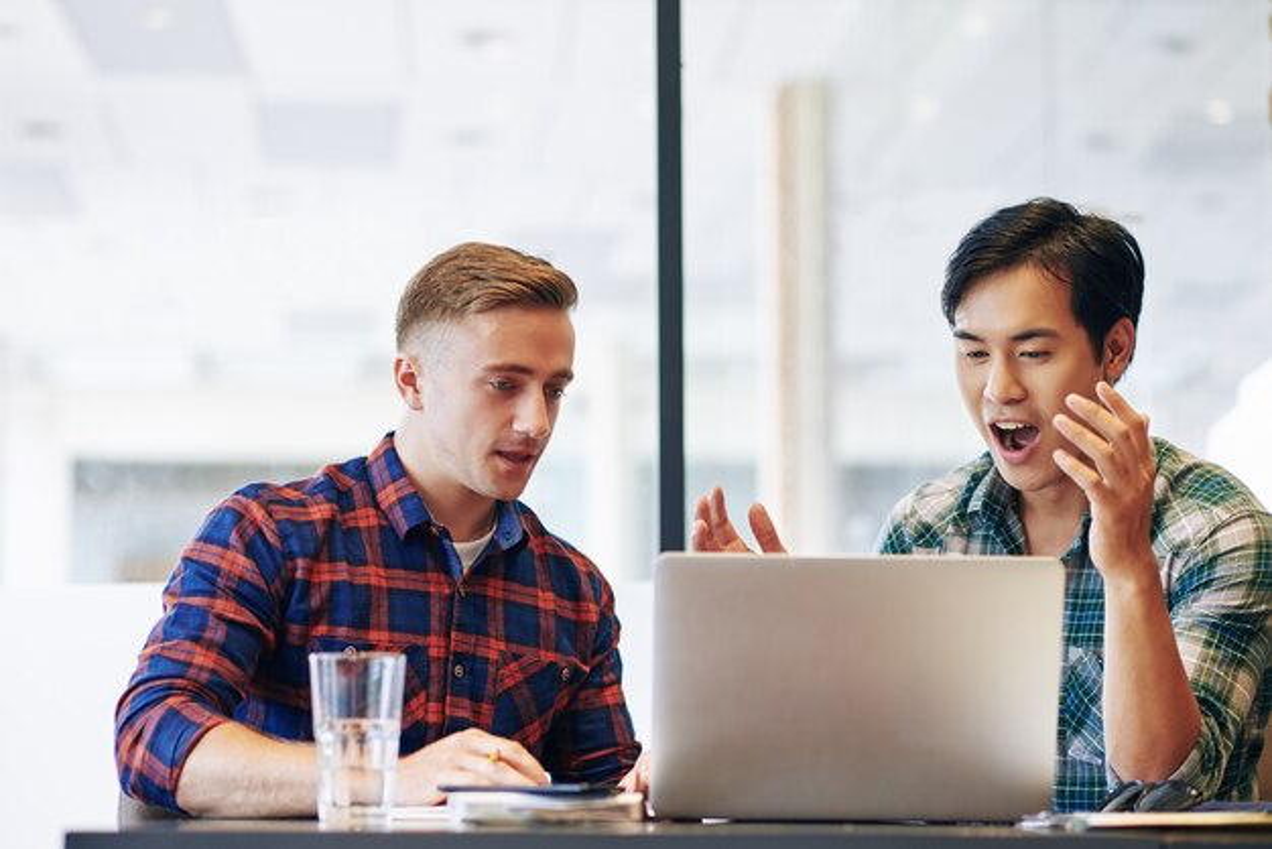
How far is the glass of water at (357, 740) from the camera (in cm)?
230.8
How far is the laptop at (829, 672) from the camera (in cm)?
233.2
